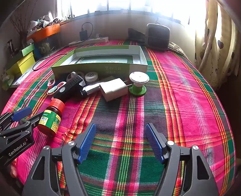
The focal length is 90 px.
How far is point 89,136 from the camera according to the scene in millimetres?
91

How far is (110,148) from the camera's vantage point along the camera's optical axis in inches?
4.13

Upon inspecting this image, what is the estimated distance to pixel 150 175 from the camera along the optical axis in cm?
7.9

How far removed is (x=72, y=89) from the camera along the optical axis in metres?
0.151

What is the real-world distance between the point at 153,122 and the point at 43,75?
361 millimetres

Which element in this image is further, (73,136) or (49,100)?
(49,100)

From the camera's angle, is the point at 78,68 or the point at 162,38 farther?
the point at 162,38

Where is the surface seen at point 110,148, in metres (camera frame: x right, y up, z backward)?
(-0.012, -0.059, -0.104)

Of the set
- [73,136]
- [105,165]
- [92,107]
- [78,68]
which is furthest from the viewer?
[78,68]

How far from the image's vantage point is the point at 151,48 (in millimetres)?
373

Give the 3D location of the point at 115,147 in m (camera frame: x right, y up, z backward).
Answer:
(-0.006, -0.058, -0.105)

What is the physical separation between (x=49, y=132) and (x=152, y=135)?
5.15 inches

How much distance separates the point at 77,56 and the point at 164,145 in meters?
0.375

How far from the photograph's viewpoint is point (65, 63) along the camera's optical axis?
24.8 cm

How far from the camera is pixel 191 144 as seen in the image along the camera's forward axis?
0.319ft

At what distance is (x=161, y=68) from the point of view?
0.776 ft

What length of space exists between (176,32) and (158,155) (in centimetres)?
69.4

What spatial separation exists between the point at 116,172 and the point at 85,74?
20.0 cm

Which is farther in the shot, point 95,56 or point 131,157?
point 95,56

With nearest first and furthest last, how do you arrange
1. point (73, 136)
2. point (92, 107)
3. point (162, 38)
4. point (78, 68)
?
point (73, 136)
point (92, 107)
point (78, 68)
point (162, 38)

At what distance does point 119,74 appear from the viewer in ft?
0.638

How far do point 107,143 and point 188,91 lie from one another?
206 millimetres

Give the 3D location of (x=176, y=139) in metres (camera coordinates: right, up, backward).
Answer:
(0.081, -0.055, -0.107)
